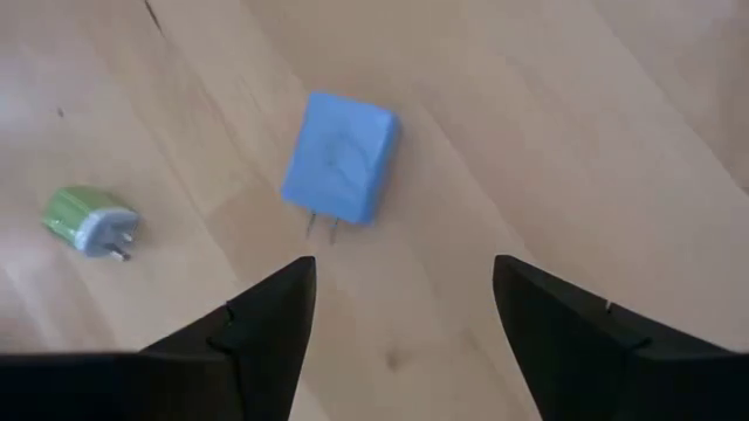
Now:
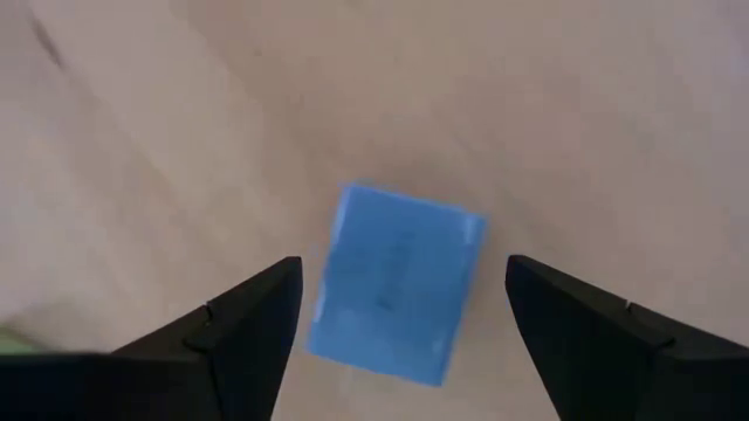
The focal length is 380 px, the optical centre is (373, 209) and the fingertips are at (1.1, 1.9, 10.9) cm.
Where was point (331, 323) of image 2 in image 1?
[298, 178]
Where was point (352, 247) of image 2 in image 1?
[314, 130]
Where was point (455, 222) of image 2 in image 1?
[379, 117]
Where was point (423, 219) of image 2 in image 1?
[358, 114]
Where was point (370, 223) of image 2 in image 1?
[326, 115]
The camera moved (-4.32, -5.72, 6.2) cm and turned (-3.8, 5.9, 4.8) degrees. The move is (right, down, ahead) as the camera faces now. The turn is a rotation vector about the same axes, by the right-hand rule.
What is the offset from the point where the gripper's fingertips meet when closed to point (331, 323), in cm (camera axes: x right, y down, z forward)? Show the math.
Same point in image 1: (298, 178)
Lens distortion: small
With the camera's turn undone = (298, 178) rotated by (3.8, -5.9, -4.8) degrees = (252, 160)
Shift in y = 160 - 323 = -163 px
Pixels from centre = 160 - 209 = -49 px
Depth = (focal length × move down - pixels from centre × move ahead) / shift = (380 × (-5.72) - (-49) × 6.2) / (-163) = (-2173.6 - (-303.8)) / (-163) = -1869.8 / (-163) = 11.5 cm
Right of the camera = (x - centre x) × depth / focal length = (331 - 373) × 11.5 / 380 = -1.3 cm
Down from the camera = (y - centre y) × depth / focal length = (323 - 209) × 11.5 / 380 = 3.5 cm
From the fingertips = (right, down, depth) - fingertips = (-1.3, 3.5, 11.5) - (1.1, 1.9, 10.9) = (-2.4, 1.6, 0.6) cm
Would the fingertips close on that exact spot? maybe
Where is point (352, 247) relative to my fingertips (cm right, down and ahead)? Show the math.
Same point in image 1: (314, 130)
Lens distortion: small
With the camera's turn undone = (314, 130) rotated by (3.8, -5.9, -4.8) degrees = (264, 108)
Shift in y = 108 - 247 = -139 px
Pixels from centre = 108 - 209 = -101 px
Depth = (focal length × move down - pixels from centre × move ahead) / shift = (380 × (-5.72) - (-101) × 6.2) / (-139) = (-2173.6 - (-626.2)) / (-139) = -1547.4 / (-139) = 11.1 cm
Right of the camera = (x - centre x) × depth / focal length = (352 - 373) × 11.1 / 380 = -0.6 cm
Down from the camera = (y - centre y) × depth / focal length = (247 - 209) × 11.1 / 380 = 1.1 cm
From the fingertips = (right, down, depth) - fingertips = (-0.6, 1.1, 11.1) - (1.1, 1.9, 10.9) = (-1.7, -0.8, 0.2) cm
Would the fingertips close on that exact spot? yes
